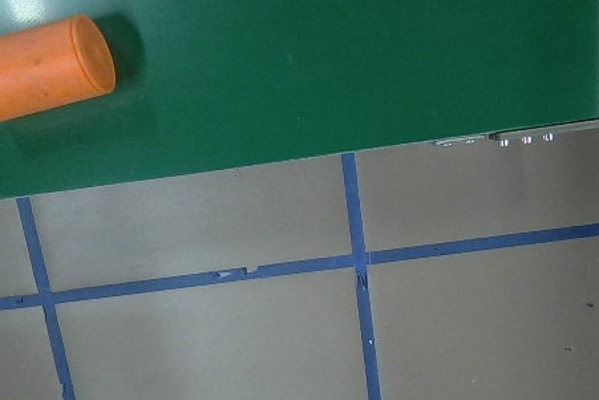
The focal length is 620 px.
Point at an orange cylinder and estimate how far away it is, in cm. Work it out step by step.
Pixel: (49, 65)
Edges: (18, 32), (39, 111)
Apparent size = √((39 − 18)² + (111 − 32)²) = 82 px
Real size ≈ 4.5 cm
Depth = focal length × real size ÷ apparent size = 620 × 4.5 ÷ 82 = 34.0 cm
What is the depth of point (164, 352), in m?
0.491
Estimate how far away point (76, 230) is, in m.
0.469
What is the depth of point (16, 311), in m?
0.483
